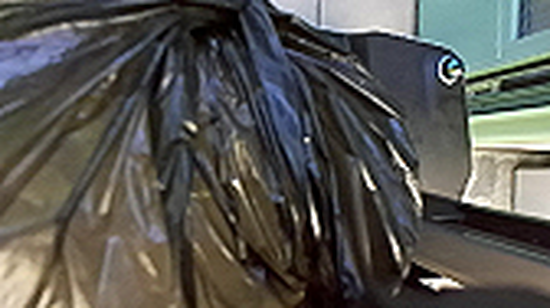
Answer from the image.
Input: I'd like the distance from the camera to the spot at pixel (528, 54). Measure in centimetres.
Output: 63.9
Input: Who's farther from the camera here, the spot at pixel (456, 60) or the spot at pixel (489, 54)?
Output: spot at pixel (489, 54)
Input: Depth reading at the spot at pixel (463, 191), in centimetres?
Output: 56.3
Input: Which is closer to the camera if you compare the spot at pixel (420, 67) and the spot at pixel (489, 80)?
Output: spot at pixel (420, 67)
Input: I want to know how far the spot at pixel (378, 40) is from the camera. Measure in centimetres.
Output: 52.6
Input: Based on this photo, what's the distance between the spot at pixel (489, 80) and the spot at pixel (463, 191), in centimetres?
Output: 32.3
